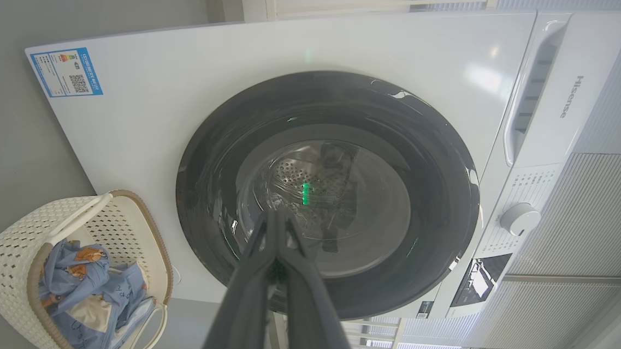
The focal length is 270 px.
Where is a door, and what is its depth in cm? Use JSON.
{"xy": [207, 195], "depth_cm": 42.8}
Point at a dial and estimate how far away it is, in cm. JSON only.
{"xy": [519, 218], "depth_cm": 39.5}
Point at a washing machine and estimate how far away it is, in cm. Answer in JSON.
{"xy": [153, 113], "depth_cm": 39.6}
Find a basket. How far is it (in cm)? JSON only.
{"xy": [5, 250], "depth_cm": 33.0}
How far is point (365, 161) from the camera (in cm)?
42.0
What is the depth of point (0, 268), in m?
0.315
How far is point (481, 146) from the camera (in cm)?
35.7
